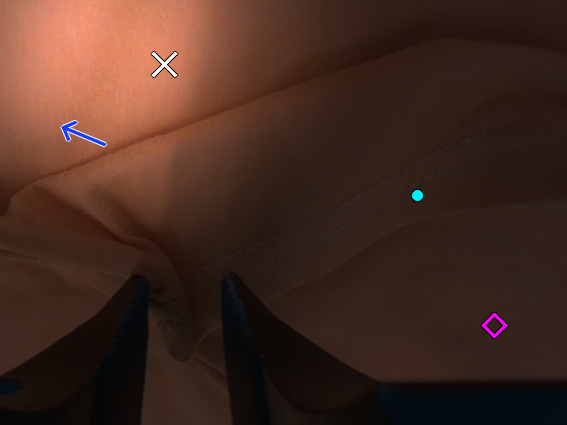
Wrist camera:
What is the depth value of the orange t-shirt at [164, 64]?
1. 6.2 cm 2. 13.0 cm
2
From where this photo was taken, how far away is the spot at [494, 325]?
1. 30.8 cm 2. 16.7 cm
2
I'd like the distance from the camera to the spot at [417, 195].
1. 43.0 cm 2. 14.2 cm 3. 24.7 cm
2
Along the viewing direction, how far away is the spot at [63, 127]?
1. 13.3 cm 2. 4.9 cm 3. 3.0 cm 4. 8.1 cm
1
